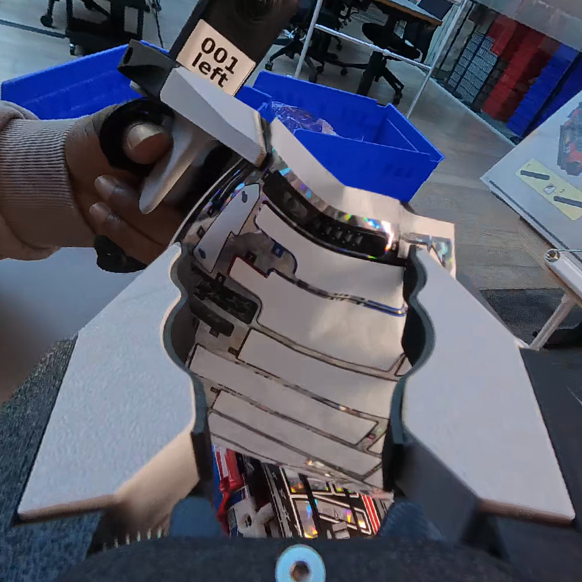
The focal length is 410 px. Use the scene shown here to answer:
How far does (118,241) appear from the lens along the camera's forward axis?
0.22 m

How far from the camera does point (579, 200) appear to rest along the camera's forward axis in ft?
1.27

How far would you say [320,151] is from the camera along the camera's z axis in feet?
2.00

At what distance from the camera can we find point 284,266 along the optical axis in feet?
0.45

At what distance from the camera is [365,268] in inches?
5.19

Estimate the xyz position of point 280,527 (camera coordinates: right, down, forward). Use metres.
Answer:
(-0.004, 0.132, 0.237)

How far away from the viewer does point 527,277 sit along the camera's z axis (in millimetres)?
2183

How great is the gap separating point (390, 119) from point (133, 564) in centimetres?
87.8

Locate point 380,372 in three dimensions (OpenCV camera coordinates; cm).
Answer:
(3.3, 2.9, 15.0)

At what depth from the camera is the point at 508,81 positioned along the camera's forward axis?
4.31 metres

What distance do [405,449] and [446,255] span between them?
8.8 cm

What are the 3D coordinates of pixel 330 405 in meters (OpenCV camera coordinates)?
(0.016, 0.044, 0.161)

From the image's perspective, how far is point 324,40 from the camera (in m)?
3.73

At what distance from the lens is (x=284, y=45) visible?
355.4 centimetres
